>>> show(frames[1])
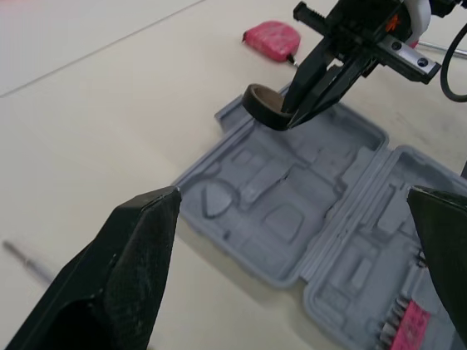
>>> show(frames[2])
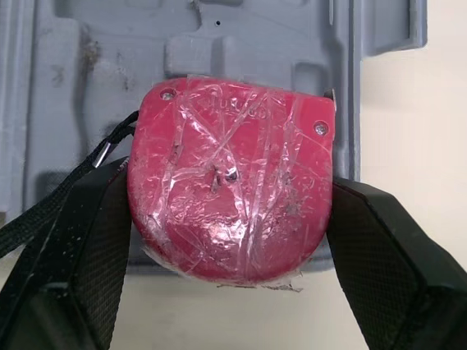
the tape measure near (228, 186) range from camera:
3.3 inches
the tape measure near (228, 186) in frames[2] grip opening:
2.2 inches
